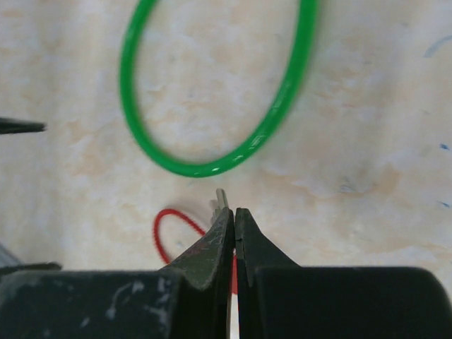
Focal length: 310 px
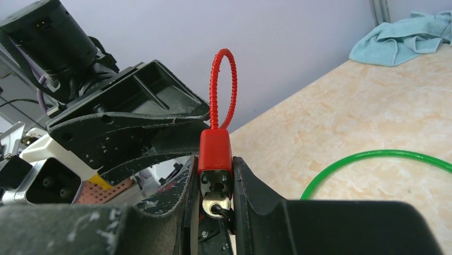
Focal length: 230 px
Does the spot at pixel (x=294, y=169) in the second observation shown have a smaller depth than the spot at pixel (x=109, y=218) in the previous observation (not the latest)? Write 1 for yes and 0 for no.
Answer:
0
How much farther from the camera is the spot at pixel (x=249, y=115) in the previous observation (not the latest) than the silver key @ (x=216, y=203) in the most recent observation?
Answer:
12.2 centimeters
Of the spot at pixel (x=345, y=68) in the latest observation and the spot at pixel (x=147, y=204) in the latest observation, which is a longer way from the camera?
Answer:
the spot at pixel (x=345, y=68) in the latest observation
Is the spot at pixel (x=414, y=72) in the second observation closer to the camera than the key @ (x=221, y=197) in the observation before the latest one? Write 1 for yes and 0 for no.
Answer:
0
